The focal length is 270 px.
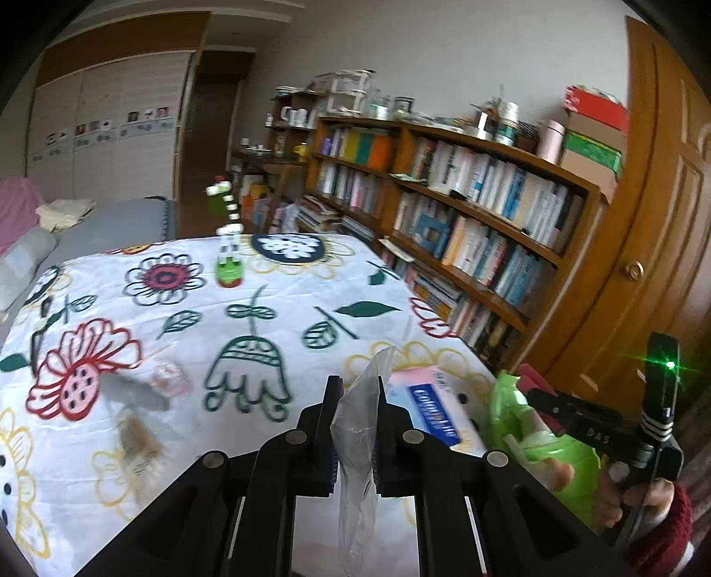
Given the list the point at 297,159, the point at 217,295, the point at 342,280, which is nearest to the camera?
the point at 217,295

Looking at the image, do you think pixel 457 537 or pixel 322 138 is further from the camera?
pixel 322 138

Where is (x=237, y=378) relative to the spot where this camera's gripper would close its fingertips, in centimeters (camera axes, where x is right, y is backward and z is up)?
(-13.1, -14.3, -3.7)

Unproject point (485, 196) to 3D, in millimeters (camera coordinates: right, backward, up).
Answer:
(470, -862, 427)

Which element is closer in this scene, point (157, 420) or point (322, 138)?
point (157, 420)

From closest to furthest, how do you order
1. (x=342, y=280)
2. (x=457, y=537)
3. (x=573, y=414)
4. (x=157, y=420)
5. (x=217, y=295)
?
1. (x=457, y=537)
2. (x=573, y=414)
3. (x=157, y=420)
4. (x=217, y=295)
5. (x=342, y=280)

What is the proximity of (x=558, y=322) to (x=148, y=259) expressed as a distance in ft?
4.104

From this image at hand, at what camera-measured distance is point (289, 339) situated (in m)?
0.339

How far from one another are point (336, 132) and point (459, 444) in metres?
1.802

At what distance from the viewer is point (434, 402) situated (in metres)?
0.250

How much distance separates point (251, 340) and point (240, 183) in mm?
2810

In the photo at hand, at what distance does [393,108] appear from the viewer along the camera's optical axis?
3.695 feet

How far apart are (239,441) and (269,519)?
21.0 centimetres

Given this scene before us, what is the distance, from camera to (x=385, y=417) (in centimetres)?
8.6

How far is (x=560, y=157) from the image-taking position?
0.596m

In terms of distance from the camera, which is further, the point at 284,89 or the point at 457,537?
the point at 284,89

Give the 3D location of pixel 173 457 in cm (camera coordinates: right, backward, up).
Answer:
(-16.7, -18.1, -13.2)

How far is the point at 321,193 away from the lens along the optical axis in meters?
1.624

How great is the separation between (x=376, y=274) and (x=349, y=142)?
1.291m

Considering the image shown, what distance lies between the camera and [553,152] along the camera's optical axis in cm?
59.0

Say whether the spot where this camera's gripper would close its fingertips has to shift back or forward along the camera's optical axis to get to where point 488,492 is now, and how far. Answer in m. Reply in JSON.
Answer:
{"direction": "back", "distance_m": 0.076}

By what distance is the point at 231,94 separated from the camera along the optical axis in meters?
3.364

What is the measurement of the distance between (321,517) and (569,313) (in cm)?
104.9

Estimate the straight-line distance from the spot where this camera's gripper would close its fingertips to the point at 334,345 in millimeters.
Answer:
222

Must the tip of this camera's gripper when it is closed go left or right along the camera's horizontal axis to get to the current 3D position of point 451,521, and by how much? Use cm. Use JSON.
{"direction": "right", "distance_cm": 2.0}

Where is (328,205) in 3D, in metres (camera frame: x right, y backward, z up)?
(-0.175, -1.559, 0.649)

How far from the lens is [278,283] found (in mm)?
428
